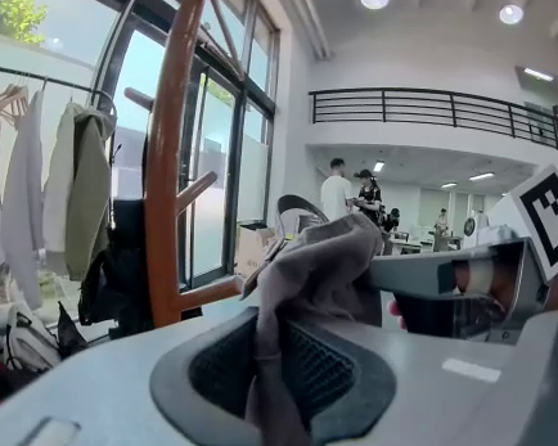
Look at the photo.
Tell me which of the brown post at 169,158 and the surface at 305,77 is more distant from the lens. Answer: The farther one is the surface at 305,77.
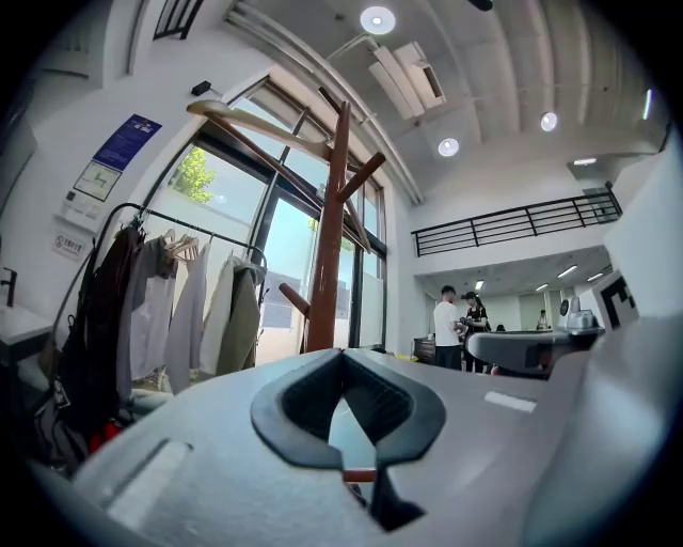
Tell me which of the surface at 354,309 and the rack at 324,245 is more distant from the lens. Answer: The farther one is the surface at 354,309.
